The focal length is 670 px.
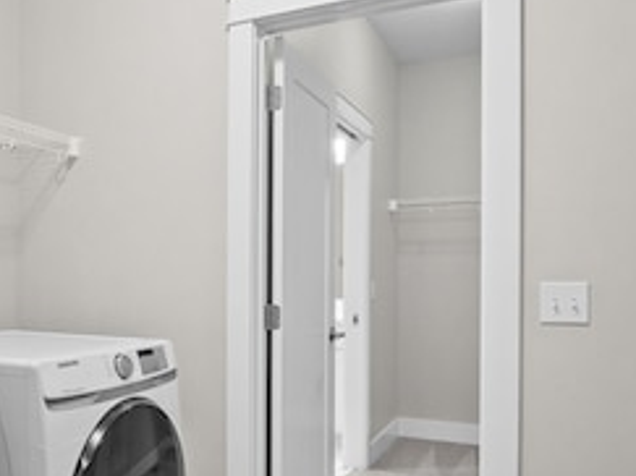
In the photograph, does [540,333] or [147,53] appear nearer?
[540,333]

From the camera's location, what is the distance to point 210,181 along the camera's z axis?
2261 mm

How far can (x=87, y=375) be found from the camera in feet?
5.14

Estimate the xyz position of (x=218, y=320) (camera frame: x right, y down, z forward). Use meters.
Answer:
(-0.35, 0.28, 2.23)

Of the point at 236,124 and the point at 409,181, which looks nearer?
the point at 236,124

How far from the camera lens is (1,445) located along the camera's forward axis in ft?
4.69

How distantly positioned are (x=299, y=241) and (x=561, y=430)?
1.05 m

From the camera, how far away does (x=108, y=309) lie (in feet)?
7.68

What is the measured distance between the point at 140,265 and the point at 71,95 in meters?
0.71

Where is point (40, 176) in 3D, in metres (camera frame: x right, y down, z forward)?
(-1.08, -0.24, 2.45)

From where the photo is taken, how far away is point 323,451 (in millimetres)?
2786

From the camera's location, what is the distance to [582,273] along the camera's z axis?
193 centimetres

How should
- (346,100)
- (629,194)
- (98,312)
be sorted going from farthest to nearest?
(346,100), (98,312), (629,194)

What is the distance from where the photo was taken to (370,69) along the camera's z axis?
4.26 metres

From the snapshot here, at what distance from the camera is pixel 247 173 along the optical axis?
2.20m

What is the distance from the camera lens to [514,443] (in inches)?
75.9

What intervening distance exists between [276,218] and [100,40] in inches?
36.9

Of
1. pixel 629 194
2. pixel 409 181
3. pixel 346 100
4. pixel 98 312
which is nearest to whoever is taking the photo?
pixel 629 194

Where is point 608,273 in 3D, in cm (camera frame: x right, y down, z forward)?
(71, 10, 191)

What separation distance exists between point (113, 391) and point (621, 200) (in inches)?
54.4

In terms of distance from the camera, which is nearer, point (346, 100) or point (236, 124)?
point (236, 124)

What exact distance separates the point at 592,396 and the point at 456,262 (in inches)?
119

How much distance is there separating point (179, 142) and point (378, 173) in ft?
7.57
